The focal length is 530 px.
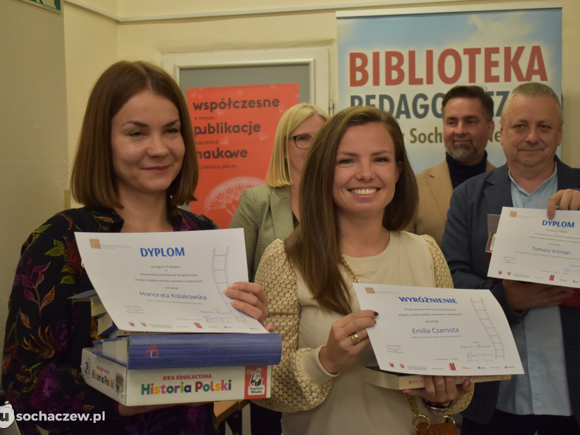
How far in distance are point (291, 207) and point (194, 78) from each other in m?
2.03

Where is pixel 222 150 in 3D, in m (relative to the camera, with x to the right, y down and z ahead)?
(-0.53, -0.53, 4.18)

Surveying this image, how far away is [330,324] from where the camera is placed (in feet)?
5.07

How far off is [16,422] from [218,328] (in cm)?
52

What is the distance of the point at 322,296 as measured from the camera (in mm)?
1538

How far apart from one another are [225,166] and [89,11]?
1551 mm

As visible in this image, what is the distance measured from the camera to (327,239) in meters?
1.62

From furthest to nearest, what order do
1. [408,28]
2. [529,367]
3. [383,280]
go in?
1. [408,28]
2. [529,367]
3. [383,280]

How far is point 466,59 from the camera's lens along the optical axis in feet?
12.3

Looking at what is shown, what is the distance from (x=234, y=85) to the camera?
4181mm

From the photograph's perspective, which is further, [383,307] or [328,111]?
[328,111]

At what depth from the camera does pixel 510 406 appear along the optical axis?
2060 millimetres

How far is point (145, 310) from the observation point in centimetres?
109

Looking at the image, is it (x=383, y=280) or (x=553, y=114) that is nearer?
(x=383, y=280)

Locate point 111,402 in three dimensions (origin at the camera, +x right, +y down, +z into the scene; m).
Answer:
(-0.41, 0.42, 1.22)

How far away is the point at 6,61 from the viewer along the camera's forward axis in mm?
1674

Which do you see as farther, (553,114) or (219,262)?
(553,114)

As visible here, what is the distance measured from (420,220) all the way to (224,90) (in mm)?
2090

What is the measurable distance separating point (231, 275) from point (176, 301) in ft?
0.51

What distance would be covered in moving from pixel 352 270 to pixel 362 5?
2.96 m

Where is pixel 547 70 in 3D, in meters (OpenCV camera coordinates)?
(1.78, -1.02, 3.63)

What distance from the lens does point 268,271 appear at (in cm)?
160

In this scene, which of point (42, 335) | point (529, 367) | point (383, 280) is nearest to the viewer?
point (42, 335)
